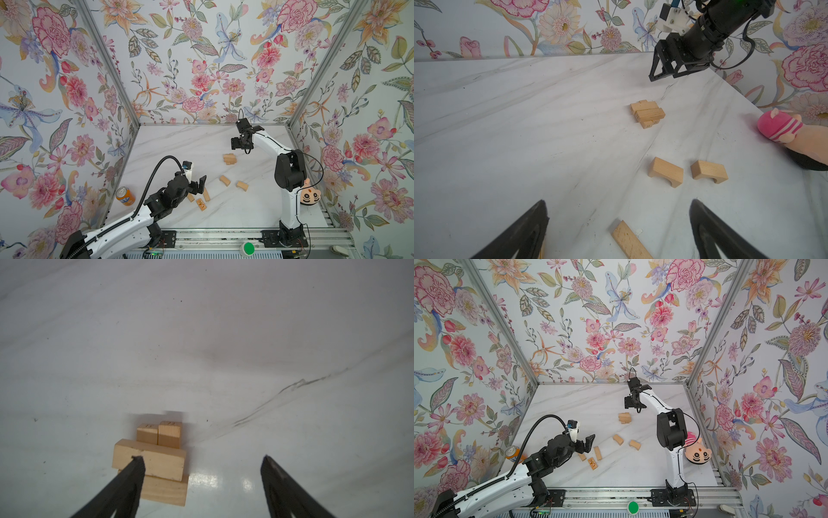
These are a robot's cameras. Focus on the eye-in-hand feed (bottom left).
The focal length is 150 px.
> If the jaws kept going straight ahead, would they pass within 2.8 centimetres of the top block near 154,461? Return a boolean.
false
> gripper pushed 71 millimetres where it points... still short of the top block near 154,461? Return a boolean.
false
